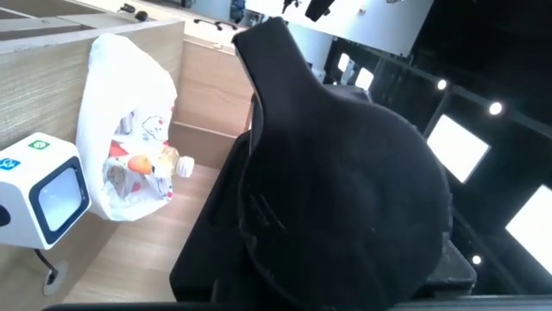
Camera distance of point 536,227? (in m) A rough figure will do. -> 1.95 m
Estimate the true distance between point 28,55 and point 76,255. (in m) A rough figure will do. -> 0.39 m
closer to camera: point 32,153 or point 76,255? -> Point 32,153
